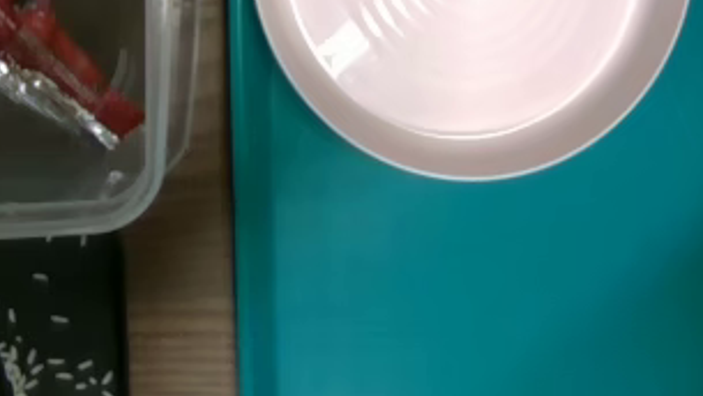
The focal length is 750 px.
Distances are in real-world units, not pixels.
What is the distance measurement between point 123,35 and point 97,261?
0.308 ft

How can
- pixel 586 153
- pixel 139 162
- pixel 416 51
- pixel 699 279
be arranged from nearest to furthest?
pixel 139 162
pixel 416 51
pixel 586 153
pixel 699 279

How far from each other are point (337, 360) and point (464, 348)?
0.059 m

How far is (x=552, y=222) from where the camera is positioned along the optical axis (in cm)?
34.4

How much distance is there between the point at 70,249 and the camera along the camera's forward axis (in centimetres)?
31.1

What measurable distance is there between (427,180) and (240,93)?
0.297ft

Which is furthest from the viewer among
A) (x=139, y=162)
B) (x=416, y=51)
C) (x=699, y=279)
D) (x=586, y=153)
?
(x=699, y=279)

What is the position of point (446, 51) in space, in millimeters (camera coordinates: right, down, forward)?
(40, -62, 314)

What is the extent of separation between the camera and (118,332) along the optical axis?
32.4 cm

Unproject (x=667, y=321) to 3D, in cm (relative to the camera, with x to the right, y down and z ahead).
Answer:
(15.3, 5.9, 36.6)

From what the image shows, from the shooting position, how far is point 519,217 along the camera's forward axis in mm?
341

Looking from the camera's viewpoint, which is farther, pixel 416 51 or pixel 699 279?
pixel 699 279

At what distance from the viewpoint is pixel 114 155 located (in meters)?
0.271

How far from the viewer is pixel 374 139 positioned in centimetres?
30.7

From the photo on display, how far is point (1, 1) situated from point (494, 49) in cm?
19.2

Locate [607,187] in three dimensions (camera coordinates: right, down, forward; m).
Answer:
(0.118, -0.005, 0.344)

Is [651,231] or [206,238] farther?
[651,231]

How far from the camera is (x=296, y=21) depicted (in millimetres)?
297

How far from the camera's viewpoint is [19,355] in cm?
31.8

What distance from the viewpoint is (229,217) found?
0.322 meters

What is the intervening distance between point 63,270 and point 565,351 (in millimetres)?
228

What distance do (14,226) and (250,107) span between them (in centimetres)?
11.7

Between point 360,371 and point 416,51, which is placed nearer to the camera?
point 416,51
